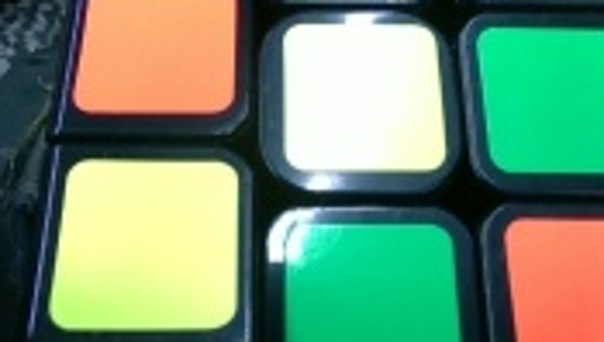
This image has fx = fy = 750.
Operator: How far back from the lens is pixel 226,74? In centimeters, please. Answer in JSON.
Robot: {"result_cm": 8.2}
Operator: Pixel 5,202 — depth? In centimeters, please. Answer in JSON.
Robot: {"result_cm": 7.3}
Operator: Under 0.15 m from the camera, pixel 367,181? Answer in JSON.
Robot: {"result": true}
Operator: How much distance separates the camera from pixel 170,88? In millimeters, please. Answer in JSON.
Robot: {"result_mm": 81}
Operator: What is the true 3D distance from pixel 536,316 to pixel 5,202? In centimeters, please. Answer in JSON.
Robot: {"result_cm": 5.2}
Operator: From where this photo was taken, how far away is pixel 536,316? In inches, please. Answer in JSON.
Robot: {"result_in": 2.9}
